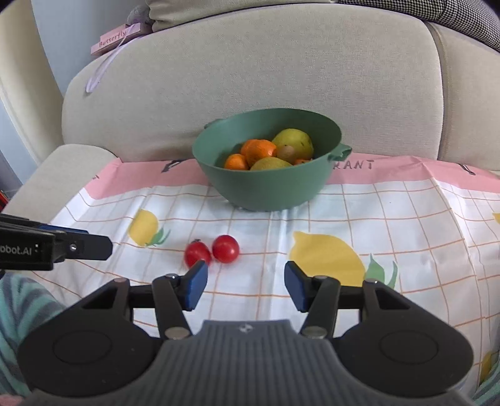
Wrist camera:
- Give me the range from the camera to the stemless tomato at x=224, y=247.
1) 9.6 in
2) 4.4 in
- 1)
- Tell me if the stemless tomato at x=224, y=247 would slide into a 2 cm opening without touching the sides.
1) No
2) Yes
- 1)
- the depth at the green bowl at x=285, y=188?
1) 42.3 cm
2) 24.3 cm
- 2)
